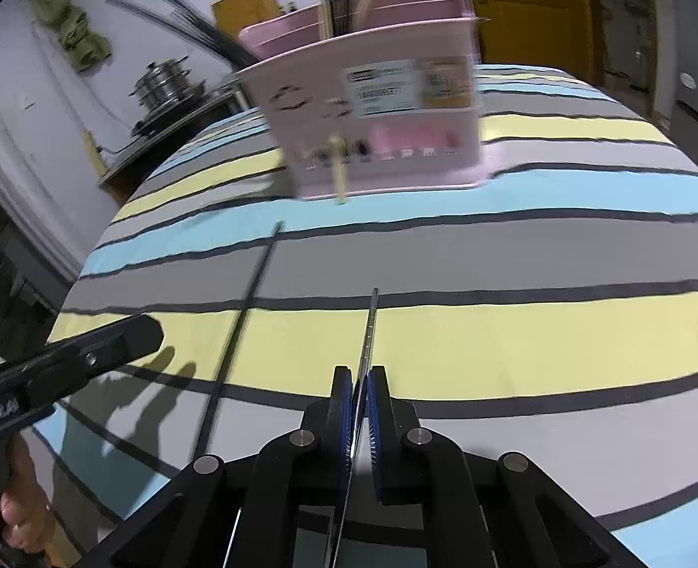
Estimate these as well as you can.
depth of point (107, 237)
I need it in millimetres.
345
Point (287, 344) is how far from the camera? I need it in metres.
0.149
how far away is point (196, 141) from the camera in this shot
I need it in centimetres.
49.9
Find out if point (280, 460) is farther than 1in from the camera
Yes.
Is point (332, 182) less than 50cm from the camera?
Yes.
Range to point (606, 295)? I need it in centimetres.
10.9
